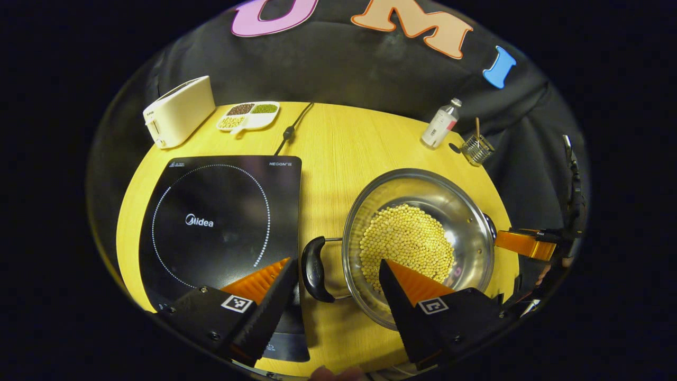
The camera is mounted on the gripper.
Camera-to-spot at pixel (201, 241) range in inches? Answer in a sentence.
The spot at pixel (201, 241) sits 5.7 inches from the camera.

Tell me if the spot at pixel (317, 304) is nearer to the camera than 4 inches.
No

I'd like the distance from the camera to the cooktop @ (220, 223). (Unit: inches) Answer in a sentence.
Seen from the camera, the cooktop @ (220, 223) lies at a depth of 6.5 inches.

